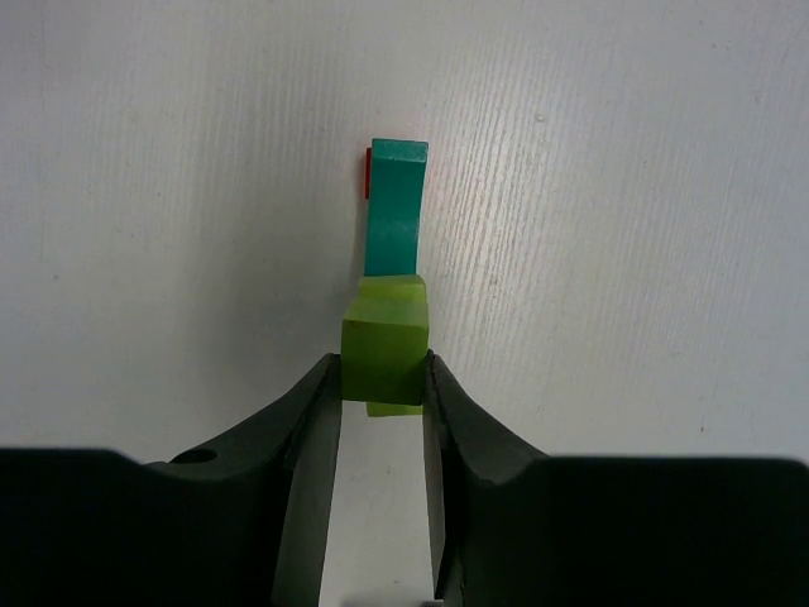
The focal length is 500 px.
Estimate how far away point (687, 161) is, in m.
0.266
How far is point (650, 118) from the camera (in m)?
0.261
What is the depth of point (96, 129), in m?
0.256
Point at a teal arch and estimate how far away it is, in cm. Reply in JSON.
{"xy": [393, 209], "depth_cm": 22.7}
